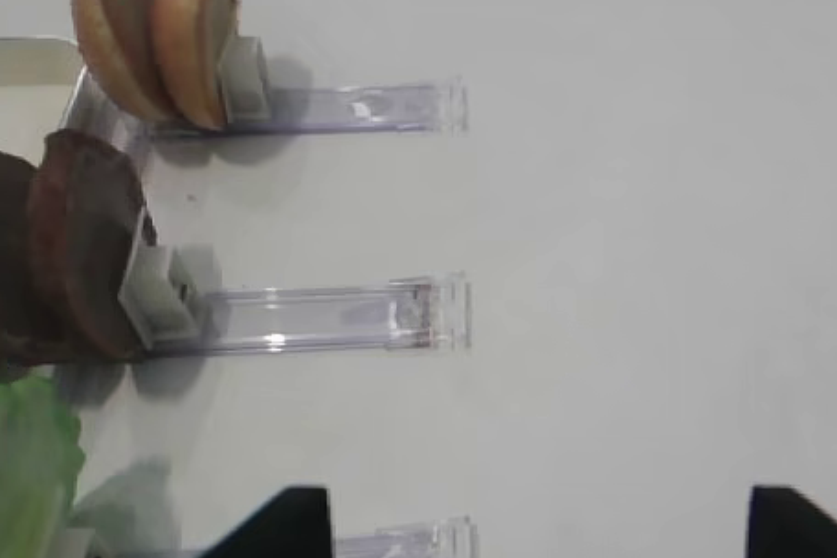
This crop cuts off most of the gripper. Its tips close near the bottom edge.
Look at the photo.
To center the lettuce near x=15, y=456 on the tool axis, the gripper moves 16.4 centimetres to the left and 6.5 centimetres down.
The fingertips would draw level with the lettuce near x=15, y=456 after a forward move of 14.9 centimetres.
